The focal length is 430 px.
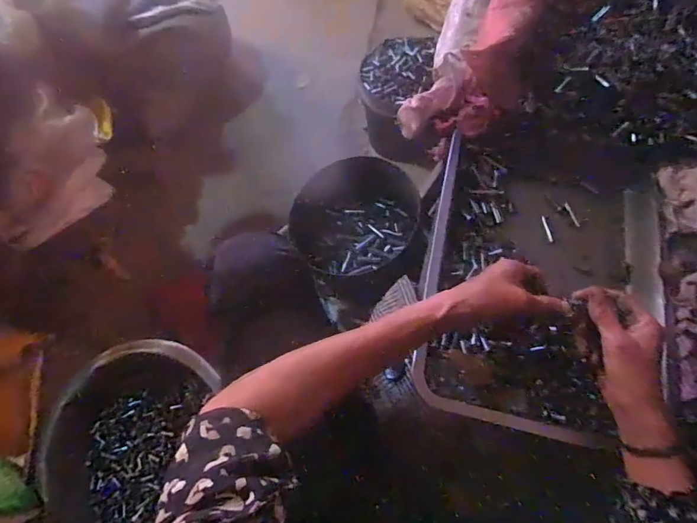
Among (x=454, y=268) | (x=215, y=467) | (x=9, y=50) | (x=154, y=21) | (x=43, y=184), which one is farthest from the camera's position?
(x=154, y=21)

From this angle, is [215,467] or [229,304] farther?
[229,304]

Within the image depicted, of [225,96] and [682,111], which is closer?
[682,111]

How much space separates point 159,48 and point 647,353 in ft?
3.436

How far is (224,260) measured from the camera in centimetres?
87.1

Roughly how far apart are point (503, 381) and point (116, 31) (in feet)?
3.177

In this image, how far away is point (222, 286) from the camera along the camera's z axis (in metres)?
0.884

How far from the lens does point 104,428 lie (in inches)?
31.58

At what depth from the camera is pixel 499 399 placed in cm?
46.0

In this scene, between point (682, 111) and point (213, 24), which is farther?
point (213, 24)

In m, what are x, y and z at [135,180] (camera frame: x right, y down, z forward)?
(-0.506, -0.194, 1.013)

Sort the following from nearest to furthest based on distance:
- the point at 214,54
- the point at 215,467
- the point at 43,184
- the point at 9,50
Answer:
the point at 215,467 < the point at 9,50 < the point at 43,184 < the point at 214,54

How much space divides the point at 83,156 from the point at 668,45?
3.196ft

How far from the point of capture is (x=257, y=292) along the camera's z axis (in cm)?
85.6

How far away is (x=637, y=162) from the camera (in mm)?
550

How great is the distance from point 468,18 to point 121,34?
2.291 ft

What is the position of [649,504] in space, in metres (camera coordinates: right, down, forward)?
(0.263, 0.213, 0.372)

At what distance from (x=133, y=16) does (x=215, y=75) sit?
21.5 centimetres

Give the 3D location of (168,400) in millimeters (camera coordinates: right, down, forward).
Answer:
(-351, 272, 831)

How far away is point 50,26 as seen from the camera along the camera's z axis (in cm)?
77.5

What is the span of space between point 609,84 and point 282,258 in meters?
0.575

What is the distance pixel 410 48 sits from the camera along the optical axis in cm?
95.0

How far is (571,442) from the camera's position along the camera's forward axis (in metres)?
0.421
